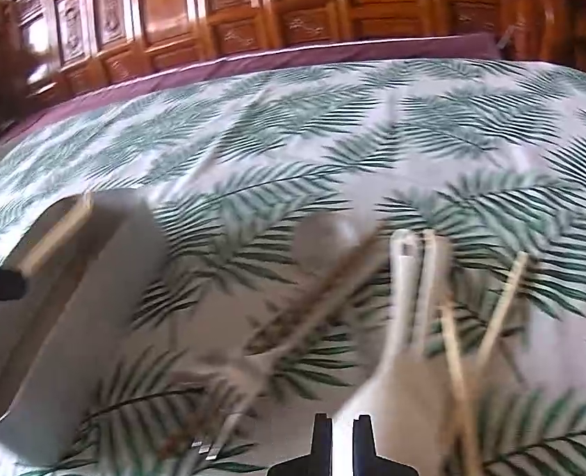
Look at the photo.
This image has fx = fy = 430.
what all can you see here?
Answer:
there's a leaf-print cloth, a grey-white open container, some white spoon-like utensils, a few thin wooden sticks, carved wood in the background and dark gripper tips.
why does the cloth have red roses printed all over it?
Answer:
it doesn't have red roses, it's printed with green palm-like leaves.
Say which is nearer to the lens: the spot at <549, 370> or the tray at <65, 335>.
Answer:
The spot at <549, 370>.
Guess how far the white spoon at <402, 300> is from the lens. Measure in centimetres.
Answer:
23.7 cm.
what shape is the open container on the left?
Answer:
long and rectangular
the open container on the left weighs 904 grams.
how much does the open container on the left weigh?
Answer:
the container weighs 904 grams.
